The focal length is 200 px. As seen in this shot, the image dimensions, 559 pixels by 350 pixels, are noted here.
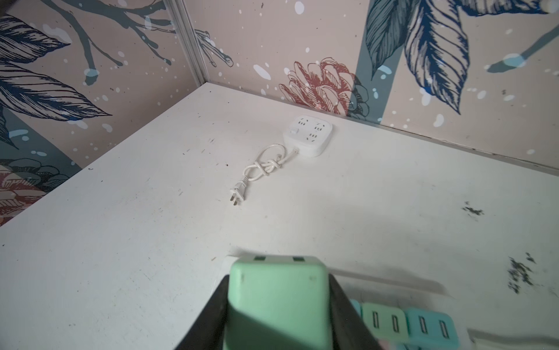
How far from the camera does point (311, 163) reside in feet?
1.39

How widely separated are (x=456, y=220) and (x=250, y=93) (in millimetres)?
630

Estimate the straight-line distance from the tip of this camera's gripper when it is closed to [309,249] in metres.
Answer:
0.23

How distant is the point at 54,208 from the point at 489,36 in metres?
0.88

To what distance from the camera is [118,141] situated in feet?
1.95

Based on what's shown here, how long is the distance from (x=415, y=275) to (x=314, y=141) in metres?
0.27

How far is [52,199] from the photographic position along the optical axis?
0.43 m

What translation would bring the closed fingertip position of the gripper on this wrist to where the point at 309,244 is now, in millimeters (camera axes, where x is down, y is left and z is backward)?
(59, -51, -223)

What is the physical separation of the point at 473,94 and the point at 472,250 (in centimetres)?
28.2

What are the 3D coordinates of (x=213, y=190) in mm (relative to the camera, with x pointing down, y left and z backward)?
(37, 134, -403)

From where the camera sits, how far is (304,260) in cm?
8.4

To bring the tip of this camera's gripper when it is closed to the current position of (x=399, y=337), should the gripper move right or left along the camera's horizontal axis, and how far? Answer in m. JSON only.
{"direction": "right", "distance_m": 0.113}

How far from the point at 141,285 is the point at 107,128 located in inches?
18.58

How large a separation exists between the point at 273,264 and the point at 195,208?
34.2cm

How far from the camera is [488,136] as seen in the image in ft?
1.34

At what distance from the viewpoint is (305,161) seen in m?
0.43

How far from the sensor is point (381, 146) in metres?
0.43

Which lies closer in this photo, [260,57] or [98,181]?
[98,181]

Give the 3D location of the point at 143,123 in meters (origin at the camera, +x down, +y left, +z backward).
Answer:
(-0.146, 0.441, -0.638)

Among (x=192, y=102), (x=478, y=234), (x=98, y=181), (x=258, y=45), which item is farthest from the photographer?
(x=192, y=102)

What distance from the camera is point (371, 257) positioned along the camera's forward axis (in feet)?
0.97

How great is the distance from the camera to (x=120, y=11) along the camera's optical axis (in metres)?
0.51

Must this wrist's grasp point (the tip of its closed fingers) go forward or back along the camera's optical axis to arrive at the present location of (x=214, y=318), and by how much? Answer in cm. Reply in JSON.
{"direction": "back", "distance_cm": 2.7}

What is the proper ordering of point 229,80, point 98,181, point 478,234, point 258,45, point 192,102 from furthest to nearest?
point 229,80 → point 192,102 → point 258,45 → point 98,181 → point 478,234

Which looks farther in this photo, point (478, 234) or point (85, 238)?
point (85, 238)

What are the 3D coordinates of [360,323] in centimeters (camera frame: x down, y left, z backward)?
(4.7, -2.7, -6.5)

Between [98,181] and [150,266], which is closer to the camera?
[150,266]
